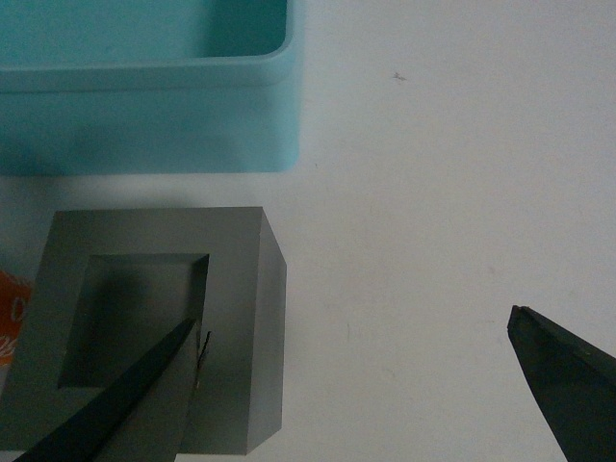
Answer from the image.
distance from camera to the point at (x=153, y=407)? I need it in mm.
76 millimetres.
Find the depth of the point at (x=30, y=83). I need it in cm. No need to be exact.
16 centimetres.
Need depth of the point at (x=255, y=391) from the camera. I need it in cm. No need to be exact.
14 centimetres.
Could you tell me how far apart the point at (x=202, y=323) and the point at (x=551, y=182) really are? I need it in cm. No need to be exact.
23 centimetres.
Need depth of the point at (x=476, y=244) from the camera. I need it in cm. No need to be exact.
23 centimetres.
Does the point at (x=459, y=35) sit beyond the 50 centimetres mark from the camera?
No.
